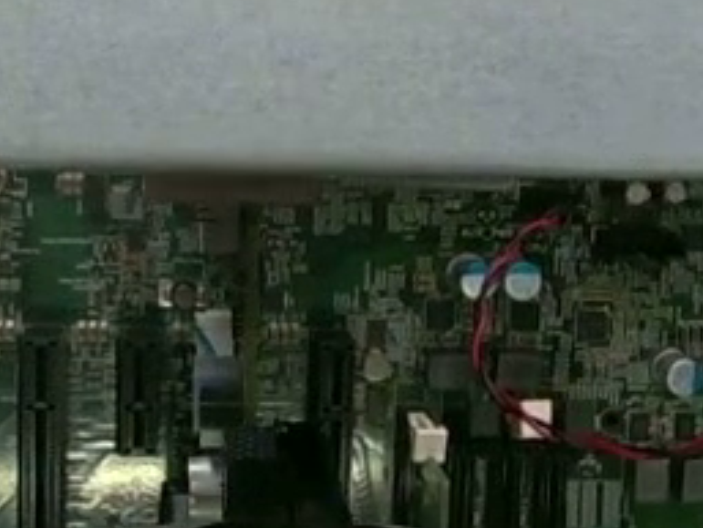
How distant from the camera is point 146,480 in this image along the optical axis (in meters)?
0.237

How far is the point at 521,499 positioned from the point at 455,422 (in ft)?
0.087

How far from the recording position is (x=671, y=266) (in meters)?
0.245

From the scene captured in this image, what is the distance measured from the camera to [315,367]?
234 mm

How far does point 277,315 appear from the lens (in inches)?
9.26

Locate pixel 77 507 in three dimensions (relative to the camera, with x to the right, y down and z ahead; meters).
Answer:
(-0.059, 0.052, 0.235)

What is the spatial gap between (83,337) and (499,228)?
0.304 ft

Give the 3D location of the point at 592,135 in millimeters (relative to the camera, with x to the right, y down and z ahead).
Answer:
(18, -10, 82)

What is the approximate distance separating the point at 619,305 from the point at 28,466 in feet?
0.435

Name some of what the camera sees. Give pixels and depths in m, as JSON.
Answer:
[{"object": "motherboard", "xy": [644, 329], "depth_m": 0.247}]

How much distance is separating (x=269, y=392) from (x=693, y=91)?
6.53 inches

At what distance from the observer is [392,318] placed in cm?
23.9

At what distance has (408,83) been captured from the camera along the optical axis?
7.9 centimetres

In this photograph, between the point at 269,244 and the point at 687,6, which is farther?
the point at 269,244

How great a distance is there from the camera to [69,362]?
23.0 cm

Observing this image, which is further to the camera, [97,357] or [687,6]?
[97,357]

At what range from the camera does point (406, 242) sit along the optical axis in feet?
0.775
